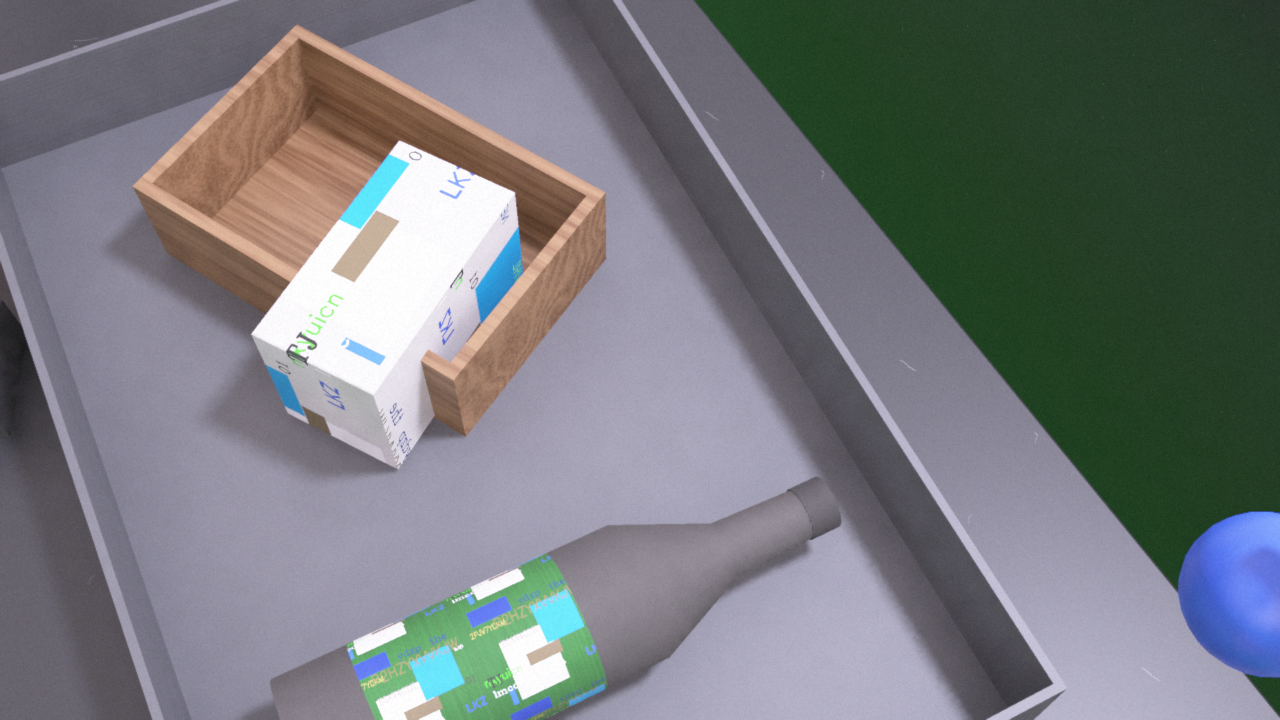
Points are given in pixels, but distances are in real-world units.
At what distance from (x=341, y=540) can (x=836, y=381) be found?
0.960ft

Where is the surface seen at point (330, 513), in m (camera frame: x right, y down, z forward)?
(-0.176, 0.087, 0.785)

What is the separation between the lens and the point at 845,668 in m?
0.747

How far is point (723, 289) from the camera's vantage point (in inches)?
33.88

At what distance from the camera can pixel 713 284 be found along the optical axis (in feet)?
2.829

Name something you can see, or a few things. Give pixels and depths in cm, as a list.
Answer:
- bottle [553,621]: 67.9 cm

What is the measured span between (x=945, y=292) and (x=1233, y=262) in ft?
1.283

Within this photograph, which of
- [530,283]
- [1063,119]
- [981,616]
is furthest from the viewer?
[1063,119]

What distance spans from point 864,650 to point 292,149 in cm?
48.1

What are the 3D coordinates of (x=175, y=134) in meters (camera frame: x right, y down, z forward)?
(-0.306, -0.148, 0.911)

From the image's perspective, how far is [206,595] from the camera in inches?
29.95

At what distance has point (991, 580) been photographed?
696mm

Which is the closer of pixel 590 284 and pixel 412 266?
pixel 412 266

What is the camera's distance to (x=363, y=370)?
28.27 inches

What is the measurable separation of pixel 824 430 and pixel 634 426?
0.112 meters

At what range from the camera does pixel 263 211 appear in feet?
2.885

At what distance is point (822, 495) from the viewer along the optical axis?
73.8cm

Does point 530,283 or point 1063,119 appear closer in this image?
point 530,283
